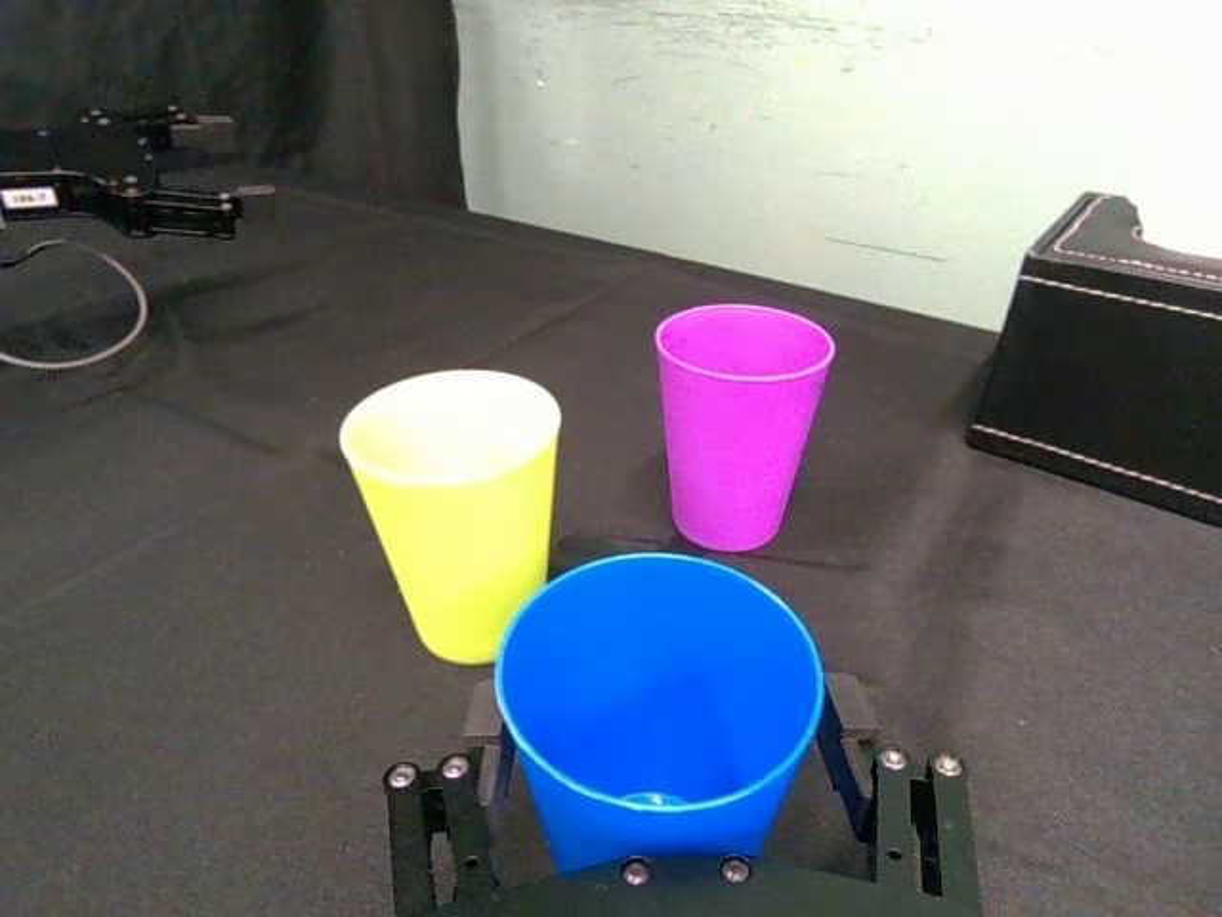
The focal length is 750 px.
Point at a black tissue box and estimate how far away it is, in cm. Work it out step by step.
Position in the image: (1100, 396)
Edge pixels: (1092, 483), (1166, 250)
Apparent size = √((1166 − 1092)² + (483 − 250)²) = 244 px
Physical size ≈ 10.0 cm
Distance from the camera = focal length × physical size / apparent size = 750 × 10.0 / 244 = 30.7 cm
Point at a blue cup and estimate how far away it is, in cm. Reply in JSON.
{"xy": [659, 682], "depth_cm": 18.4}
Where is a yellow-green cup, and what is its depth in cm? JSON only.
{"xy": [447, 449], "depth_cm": 24.9}
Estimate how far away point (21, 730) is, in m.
0.227
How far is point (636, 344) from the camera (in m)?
0.457
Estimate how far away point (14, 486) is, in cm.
33.3
